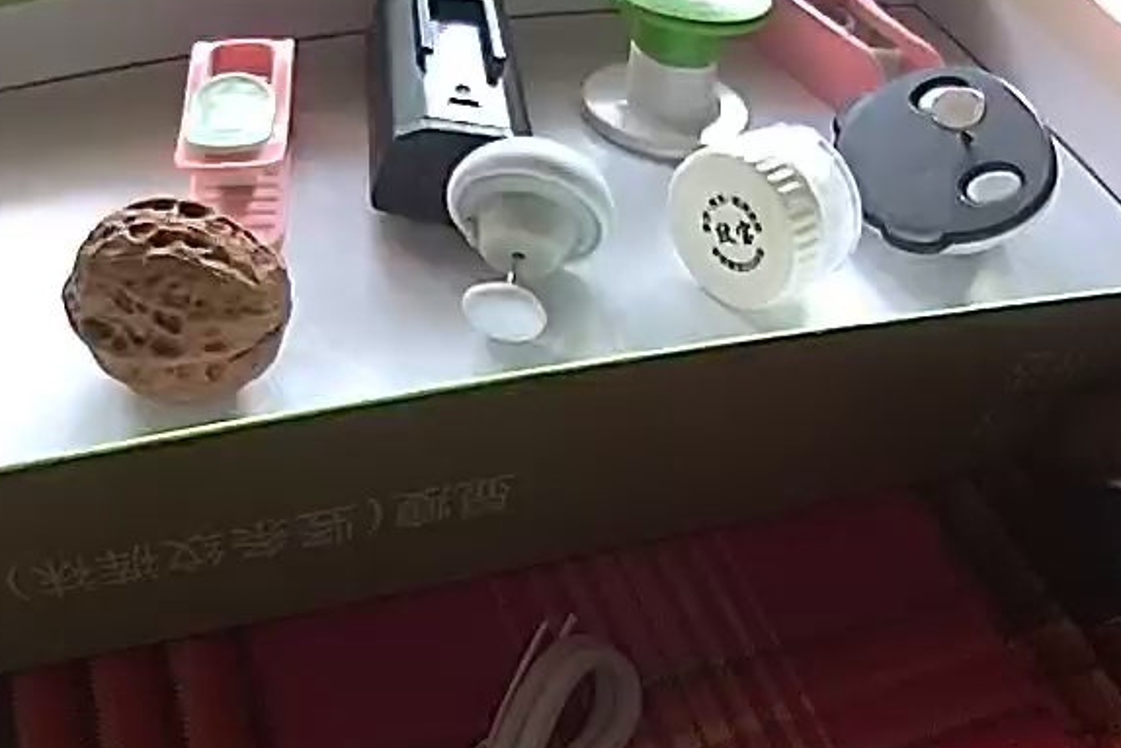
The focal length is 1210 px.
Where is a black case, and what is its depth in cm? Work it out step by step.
Pixel: (448, 88)
Endpoints: (375, 91), (510, 91)
Apparent size = 510 - 375 = 135 px
Real size ≈ 2.3 cm
Depth = focal length × real size / apparent size = 1210 × 2.3 / 135 = 20.6 cm
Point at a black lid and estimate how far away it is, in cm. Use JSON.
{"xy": [952, 161], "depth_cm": 19.6}
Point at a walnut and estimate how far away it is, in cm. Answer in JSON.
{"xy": [180, 297], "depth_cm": 15.1}
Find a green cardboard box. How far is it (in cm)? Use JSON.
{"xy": [278, 518], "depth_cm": 13.2}
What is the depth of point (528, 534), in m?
0.148
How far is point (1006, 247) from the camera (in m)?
0.207
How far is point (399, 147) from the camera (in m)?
0.185
